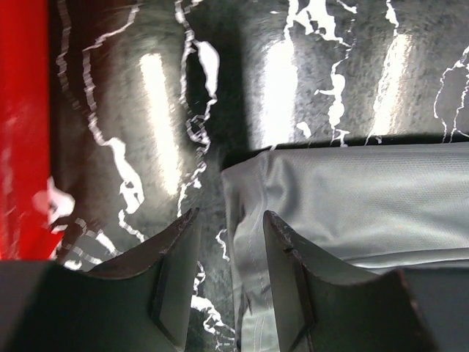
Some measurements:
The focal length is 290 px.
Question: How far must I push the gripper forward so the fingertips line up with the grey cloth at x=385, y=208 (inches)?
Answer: 1.1

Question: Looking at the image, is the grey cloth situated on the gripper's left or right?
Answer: right

